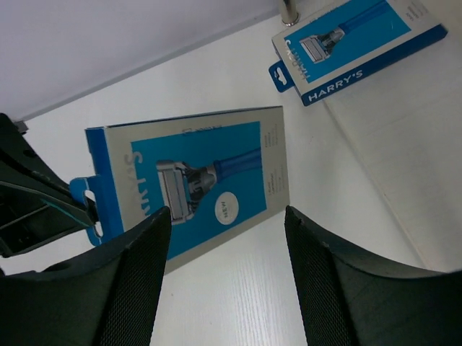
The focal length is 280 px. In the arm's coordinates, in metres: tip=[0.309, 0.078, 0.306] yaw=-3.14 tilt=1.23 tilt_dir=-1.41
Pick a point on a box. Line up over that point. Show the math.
Box: pixel (356, 37)
Going straight down, the gripper lands at: (310, 249)
Error right in the image ≈ 0.099 m
Error up in the image ≈ 0.252 m
Image right, in the arm's axes = (cos(yaw), sin(yaw)) = (cos(-3.14), sin(-3.14)) = (-1.000, -0.002)
Image up, in the arm's axes = (-sin(yaw), cos(yaw)) = (0.002, -1.000)
Move = error right × image right + error up × image up = 0.099 × (-1.000, -0.002) + 0.252 × (0.002, -1.000) = (-0.098, -0.252) m
Target = tip + move = (0.309, 0.078) + (-0.098, -0.252) = (0.211, -0.174) m
Distance to move = √((-0.098)² + (-0.252)²) = 0.270 m
Lined up already (within 0.02 m)? 0.270 ≥ 0.02, so no
